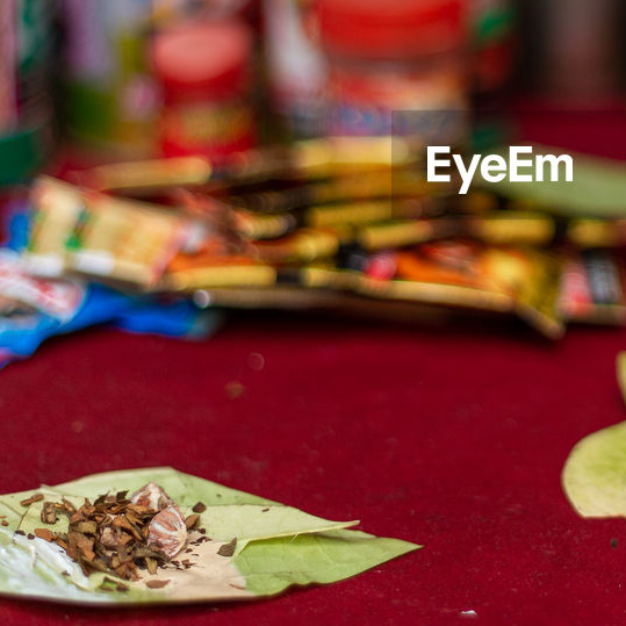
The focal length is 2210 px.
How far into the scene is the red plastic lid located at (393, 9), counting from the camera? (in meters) It's roughly 0.859 meters from the lens.
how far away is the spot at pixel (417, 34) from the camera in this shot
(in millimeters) Maybe 865 millimeters.
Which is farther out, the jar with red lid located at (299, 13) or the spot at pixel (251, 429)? The farther one is the jar with red lid located at (299, 13).
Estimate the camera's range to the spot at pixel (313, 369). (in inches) It's 31.8 inches away.
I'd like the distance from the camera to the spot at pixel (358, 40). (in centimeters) 86.2 centimeters or so.
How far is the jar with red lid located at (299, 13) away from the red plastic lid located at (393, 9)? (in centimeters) 8.3 centimeters
